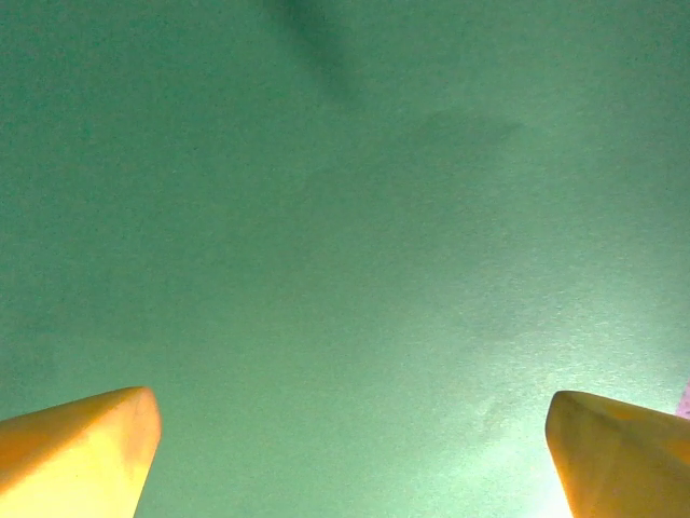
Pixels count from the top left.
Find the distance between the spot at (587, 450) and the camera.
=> 7.9cm
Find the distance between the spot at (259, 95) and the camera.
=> 8.7cm
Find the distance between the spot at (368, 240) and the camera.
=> 9.8cm
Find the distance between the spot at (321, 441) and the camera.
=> 12.1cm
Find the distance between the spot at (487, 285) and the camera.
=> 10.2cm
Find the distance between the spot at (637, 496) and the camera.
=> 6.6cm
